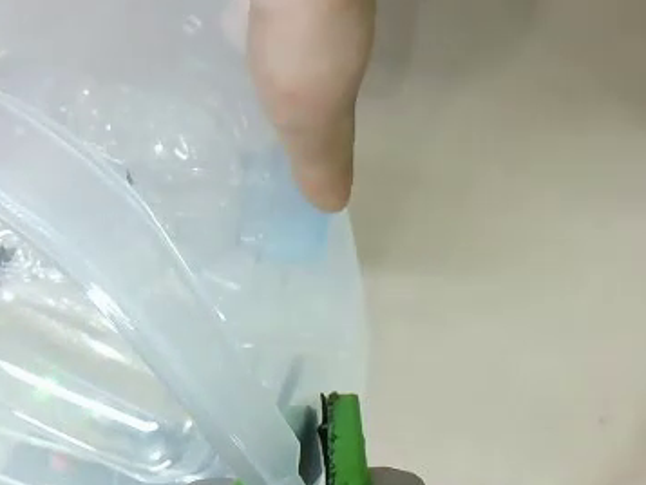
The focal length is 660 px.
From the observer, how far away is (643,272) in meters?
0.26

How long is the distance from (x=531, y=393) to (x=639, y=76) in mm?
195

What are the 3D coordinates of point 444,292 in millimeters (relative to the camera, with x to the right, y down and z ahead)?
(59, 24, 316)

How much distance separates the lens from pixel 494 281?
30.0 centimetres

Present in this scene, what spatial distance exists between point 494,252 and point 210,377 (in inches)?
7.84

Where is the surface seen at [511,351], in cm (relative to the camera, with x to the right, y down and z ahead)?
(9.8, 5.6, 32.7)

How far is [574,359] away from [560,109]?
0.470 feet

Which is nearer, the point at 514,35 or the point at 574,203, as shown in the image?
the point at 514,35

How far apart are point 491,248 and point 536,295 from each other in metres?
0.03

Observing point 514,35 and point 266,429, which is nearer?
point 266,429

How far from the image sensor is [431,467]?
43.3cm

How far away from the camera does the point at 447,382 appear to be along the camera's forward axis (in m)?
0.36

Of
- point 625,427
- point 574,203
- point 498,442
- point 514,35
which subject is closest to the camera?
point 514,35

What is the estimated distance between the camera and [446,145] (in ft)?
0.85

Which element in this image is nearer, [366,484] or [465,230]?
[366,484]

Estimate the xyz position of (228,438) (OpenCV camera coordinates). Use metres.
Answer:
(-0.017, 0.036, 0.115)

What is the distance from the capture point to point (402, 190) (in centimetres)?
28.4

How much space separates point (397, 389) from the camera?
38.4 cm

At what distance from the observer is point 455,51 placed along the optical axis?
23.1 centimetres

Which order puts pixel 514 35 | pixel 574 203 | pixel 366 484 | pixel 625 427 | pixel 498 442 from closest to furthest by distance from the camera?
1. pixel 366 484
2. pixel 514 35
3. pixel 574 203
4. pixel 625 427
5. pixel 498 442

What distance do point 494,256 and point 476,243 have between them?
1.1 cm

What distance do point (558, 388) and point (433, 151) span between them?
0.16 metres

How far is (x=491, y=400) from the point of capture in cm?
36.0
